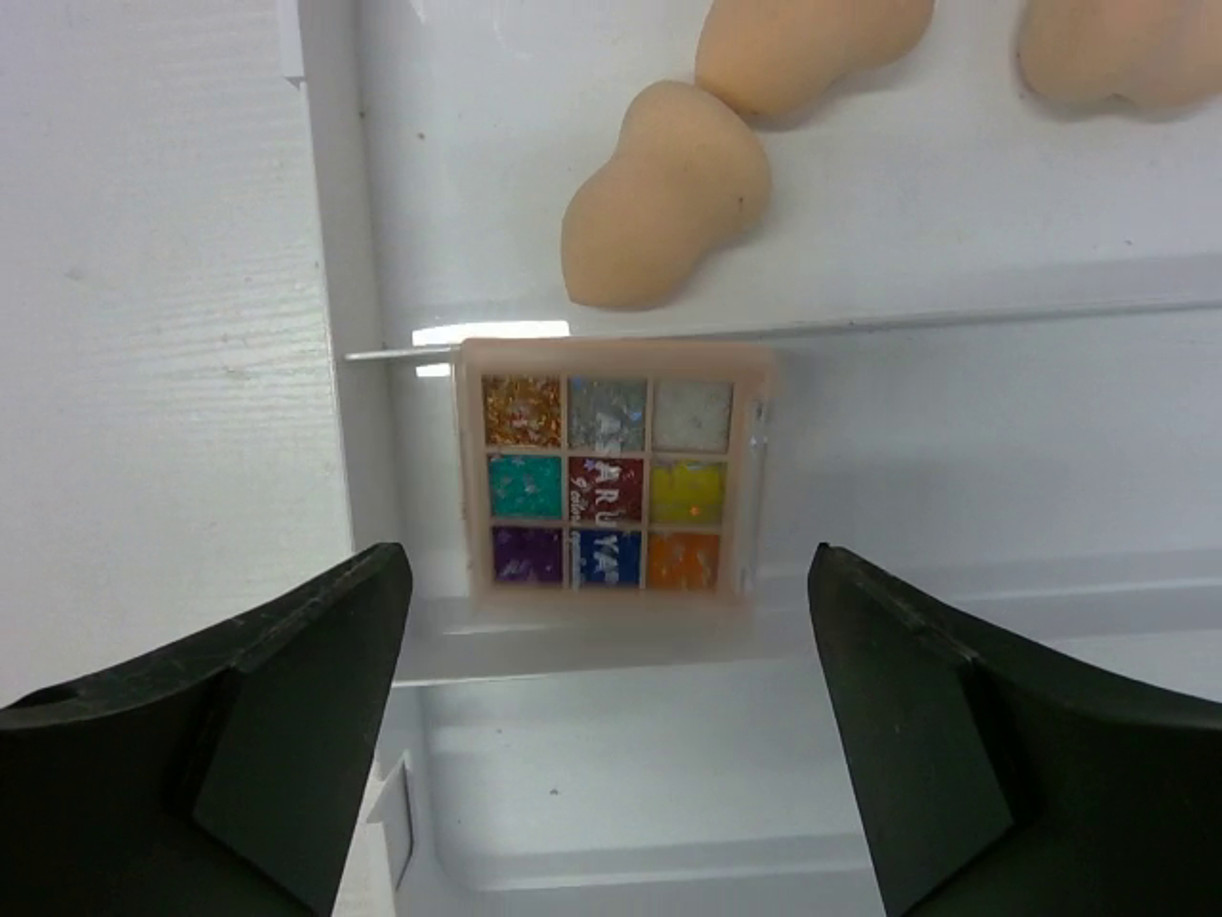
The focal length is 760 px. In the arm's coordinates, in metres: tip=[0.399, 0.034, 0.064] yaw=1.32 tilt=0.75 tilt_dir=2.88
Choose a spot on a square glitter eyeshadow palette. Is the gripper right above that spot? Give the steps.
Square glitter eyeshadow palette: at (613, 453)
Where the gripper would land: (606, 523)
Gap right in the picture ≈ 0.002 m
Gap up in the picture ≈ 0.017 m
Picture right, in the arm's axes = (cos(yaw), sin(yaw)) = (cos(1.32), sin(1.32)) = (0.248, 0.969)
Picture up, in the arm's axes = (-sin(yaw), cos(yaw)) = (-0.969, 0.248)
Move = gap right × picture right + gap up × picture up = 0.002 × (0.248, 0.969) + 0.017 × (-0.969, 0.248) = (-0.016, 0.006) m
Target = tip + move = (0.399, 0.034) + (-0.016, 0.006) = (0.383, 0.040) m
Length of the move = √((-0.016)² + 0.006²) = 0.017 m
Lined up (within 0.02 m)? 0.017 < 0.02, so yes
